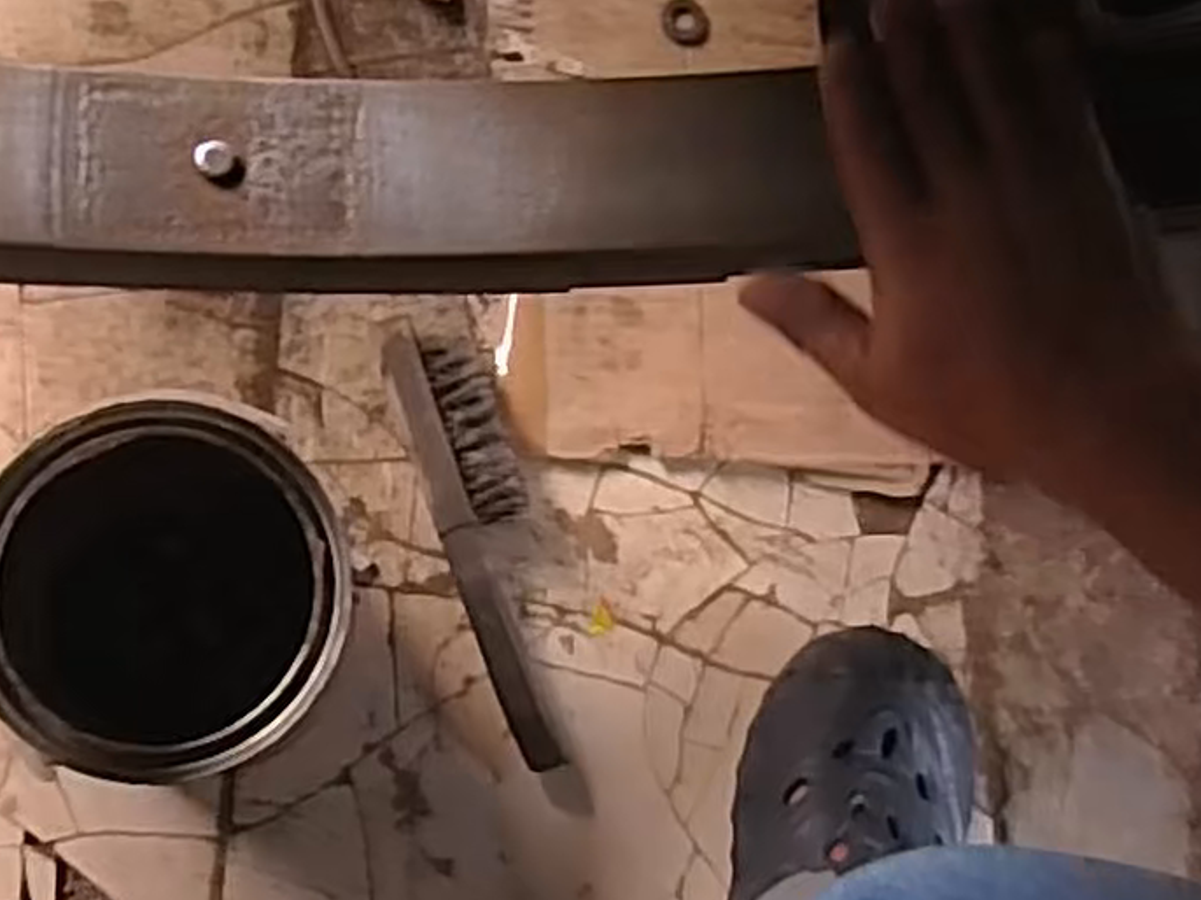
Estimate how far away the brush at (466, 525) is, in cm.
65.3
